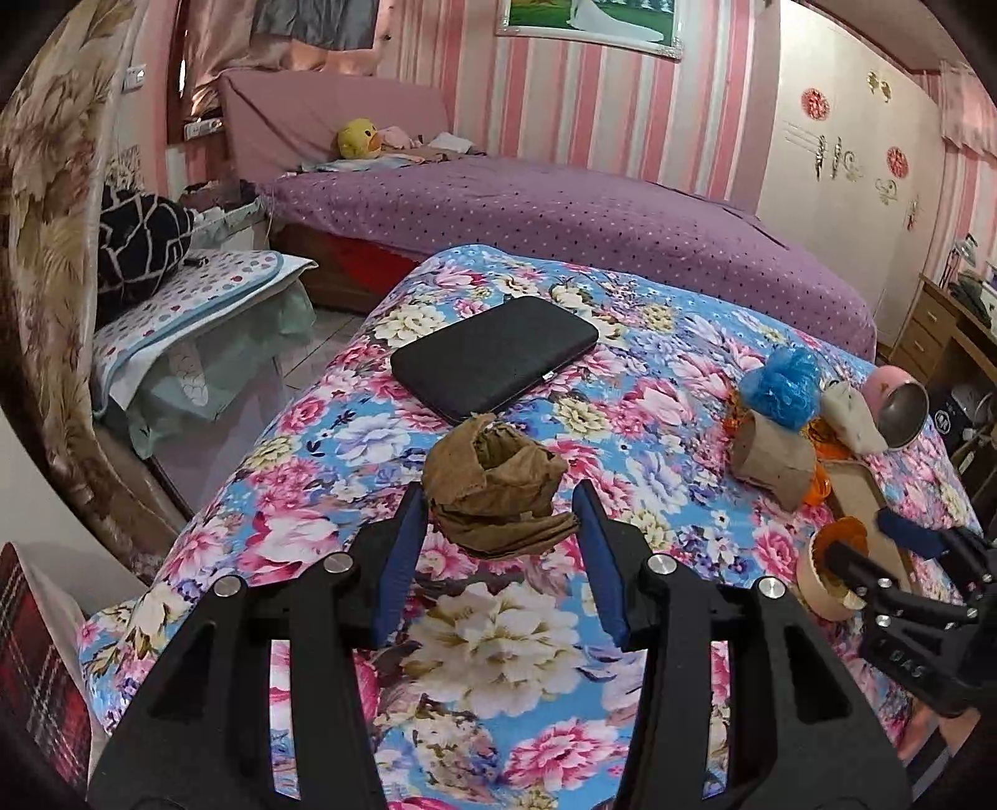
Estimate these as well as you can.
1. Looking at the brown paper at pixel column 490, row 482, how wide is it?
1.6 in
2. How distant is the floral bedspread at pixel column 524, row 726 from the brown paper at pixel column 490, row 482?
3.8 in
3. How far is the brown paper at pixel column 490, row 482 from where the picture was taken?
4.1 in
